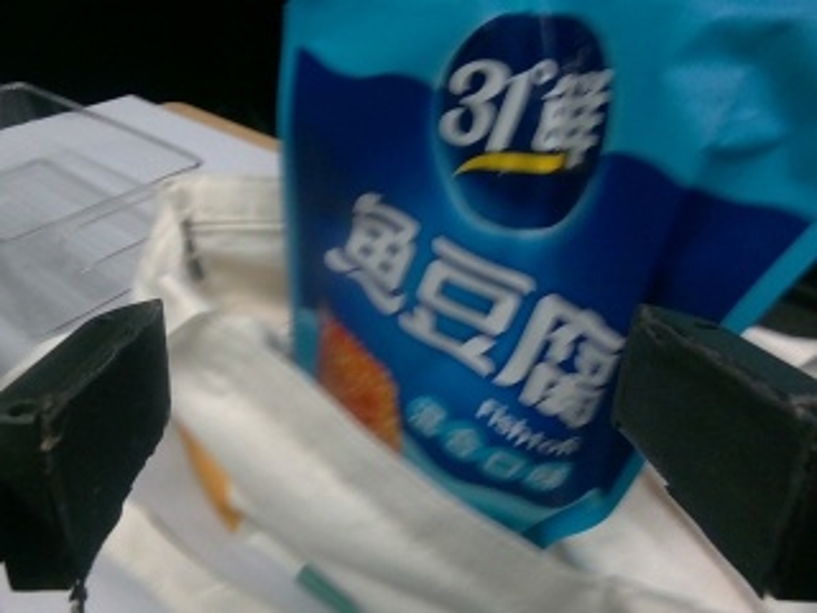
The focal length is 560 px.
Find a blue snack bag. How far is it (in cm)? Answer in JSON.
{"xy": [568, 159], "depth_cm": 15.5}
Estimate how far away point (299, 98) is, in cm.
20.0
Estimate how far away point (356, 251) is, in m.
0.215
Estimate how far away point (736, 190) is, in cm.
12.4
